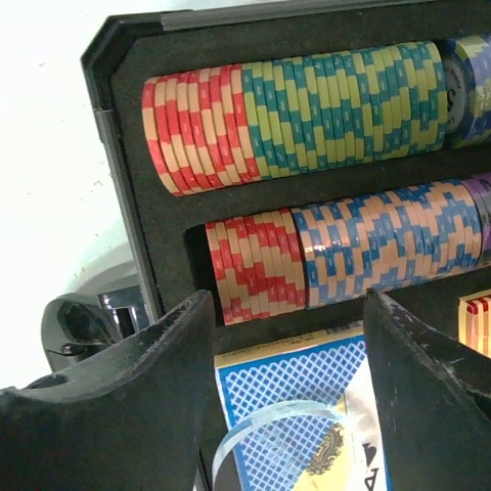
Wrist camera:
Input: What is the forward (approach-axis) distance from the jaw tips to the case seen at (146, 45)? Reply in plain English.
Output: The axial distance from the jaws to the case seen at (146, 45) is 6 centimetres.
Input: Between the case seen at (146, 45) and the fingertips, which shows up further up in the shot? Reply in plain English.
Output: In the shot, the case seen at (146, 45) appears further up.
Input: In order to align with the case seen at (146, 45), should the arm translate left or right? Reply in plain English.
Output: In this image, the case seen at (146, 45) sits on the gripper's left.
